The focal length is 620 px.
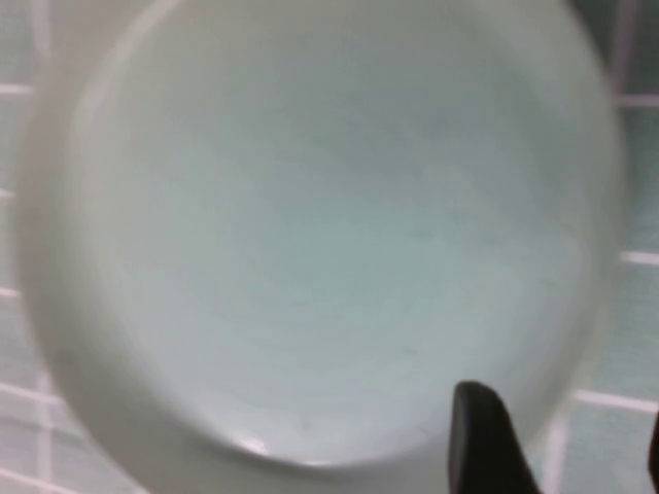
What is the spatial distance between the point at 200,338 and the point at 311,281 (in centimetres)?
5.2

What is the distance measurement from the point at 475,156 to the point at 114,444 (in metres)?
0.166

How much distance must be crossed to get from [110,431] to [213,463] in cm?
4.1

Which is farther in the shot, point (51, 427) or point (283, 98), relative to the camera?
point (51, 427)

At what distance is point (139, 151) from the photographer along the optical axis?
0.770 ft

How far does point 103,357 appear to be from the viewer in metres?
0.245

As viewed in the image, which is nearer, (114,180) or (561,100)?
(561,100)

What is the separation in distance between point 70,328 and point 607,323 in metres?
0.193

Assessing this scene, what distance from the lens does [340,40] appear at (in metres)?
0.202

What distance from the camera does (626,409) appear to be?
0.630 feet

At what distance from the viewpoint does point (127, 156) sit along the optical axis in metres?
0.237

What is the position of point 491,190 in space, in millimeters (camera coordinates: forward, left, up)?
(193, -53, 19)

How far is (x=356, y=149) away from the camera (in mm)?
207

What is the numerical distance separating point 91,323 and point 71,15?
0.385ft

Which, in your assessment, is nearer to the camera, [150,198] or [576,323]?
[576,323]

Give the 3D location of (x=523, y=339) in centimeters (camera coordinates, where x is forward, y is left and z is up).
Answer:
(19.2, -6.2, -2.6)

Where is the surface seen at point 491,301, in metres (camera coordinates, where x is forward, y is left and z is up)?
(0.197, -0.054, -0.015)

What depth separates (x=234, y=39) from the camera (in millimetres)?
215

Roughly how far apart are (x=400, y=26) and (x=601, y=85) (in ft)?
0.204

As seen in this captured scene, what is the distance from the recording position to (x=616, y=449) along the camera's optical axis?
0.640ft

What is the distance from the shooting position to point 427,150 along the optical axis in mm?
198
